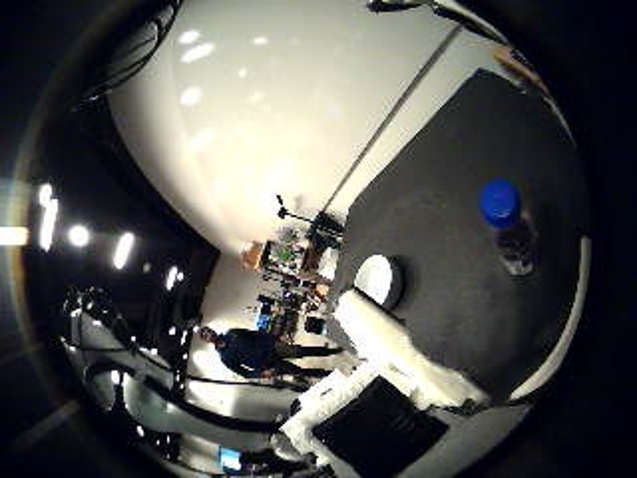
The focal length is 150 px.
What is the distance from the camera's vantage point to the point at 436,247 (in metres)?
0.325

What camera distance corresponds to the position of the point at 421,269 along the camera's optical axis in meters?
0.352

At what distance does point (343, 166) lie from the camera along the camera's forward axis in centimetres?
87.5

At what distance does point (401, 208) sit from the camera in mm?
530

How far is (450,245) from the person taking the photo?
286mm

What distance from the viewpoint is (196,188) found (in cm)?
157.9

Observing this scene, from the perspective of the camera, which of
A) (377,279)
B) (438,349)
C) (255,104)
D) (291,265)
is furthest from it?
(291,265)

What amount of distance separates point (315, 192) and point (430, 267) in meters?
0.992

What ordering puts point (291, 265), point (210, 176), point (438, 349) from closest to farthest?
point (438, 349) → point (210, 176) → point (291, 265)

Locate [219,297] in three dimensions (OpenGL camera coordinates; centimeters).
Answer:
(-369.1, -231.7, -491.7)

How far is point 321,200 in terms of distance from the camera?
1.244m

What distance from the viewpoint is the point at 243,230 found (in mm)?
2480

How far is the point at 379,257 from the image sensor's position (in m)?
0.458

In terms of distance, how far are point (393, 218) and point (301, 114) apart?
652mm

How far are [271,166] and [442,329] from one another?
3.972ft

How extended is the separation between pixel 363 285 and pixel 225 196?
174.7 cm

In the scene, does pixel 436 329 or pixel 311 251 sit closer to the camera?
pixel 436 329

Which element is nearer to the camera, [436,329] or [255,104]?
[436,329]

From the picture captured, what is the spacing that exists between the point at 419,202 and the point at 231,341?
2049 millimetres

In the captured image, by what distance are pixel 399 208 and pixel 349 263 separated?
38.3 centimetres

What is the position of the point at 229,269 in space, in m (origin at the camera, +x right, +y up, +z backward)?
(-3.382, -1.295, -5.317)

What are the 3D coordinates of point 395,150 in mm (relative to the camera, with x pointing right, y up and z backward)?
(391, 437, -670)

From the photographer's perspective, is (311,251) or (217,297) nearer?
(311,251)
